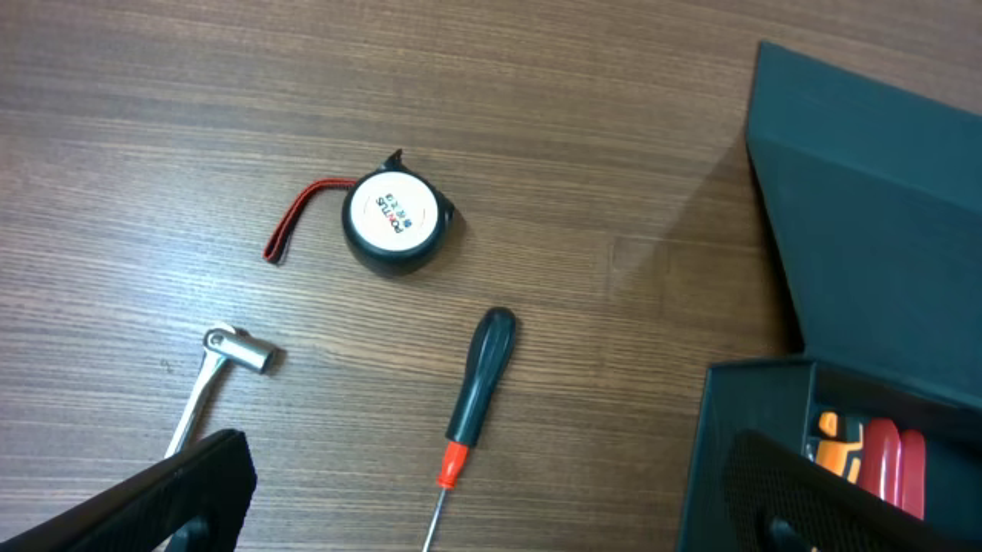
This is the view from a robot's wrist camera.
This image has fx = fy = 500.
I need the width of the round black tape measure.
Looks like 53 millimetres.
Please tell me the depth of the screwdriver as seen from the camera.
268 millimetres.
Can you tell how far the round black tape measure is from the camera?
The depth is 257 millimetres.
How far apart are the round black tape measure at (396, 213) and the screwdriver at (493, 342) in real space, point to point?
roughly 85 millimetres
